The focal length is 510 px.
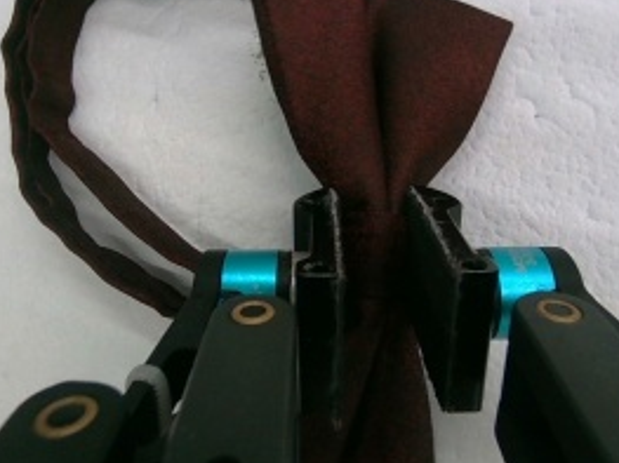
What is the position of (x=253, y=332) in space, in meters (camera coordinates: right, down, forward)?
(-0.007, 0.012, 0.064)

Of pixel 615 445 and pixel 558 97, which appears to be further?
pixel 558 97

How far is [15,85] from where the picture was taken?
118 mm

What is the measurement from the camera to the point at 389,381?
86 mm

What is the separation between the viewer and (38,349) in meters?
0.132

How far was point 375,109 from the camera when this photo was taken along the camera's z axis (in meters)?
0.089

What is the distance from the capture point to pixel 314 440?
0.273 feet

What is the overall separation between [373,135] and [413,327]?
3.4cm

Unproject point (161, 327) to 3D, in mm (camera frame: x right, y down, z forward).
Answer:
(-36, 23, 126)

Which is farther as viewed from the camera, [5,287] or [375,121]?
[5,287]

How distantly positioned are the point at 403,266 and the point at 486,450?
5.0cm

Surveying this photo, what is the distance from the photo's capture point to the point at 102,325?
5.11 inches

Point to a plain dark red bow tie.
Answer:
(382,81)

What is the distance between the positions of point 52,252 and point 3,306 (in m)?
0.019

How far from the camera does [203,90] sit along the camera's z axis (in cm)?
13.1

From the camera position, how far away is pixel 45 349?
0.433 ft

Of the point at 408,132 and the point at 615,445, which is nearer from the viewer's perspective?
the point at 615,445

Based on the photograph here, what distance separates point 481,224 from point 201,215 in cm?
6.7
